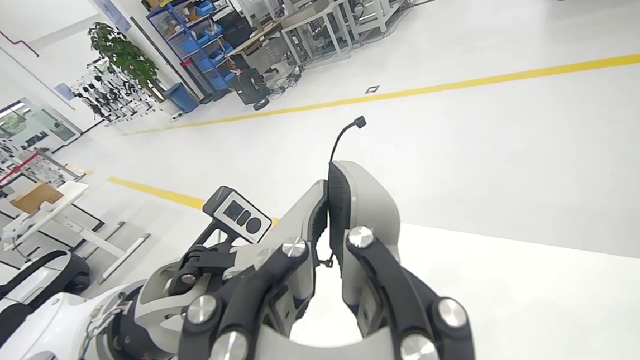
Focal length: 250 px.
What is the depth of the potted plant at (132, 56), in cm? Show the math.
Physical size ≈ 53.0 cm
Endpoints: (120, 71), (139, 48)
Size in the image = √((139 − 120)² + (71 − 48)²) = 30 px
Distance from the camera = focal length × physical size ÷ size in the image = 250 × 53.0 ÷ 30 = 441.7 cm
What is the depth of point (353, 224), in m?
0.102
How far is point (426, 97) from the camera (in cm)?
198.4
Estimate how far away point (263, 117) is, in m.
3.207
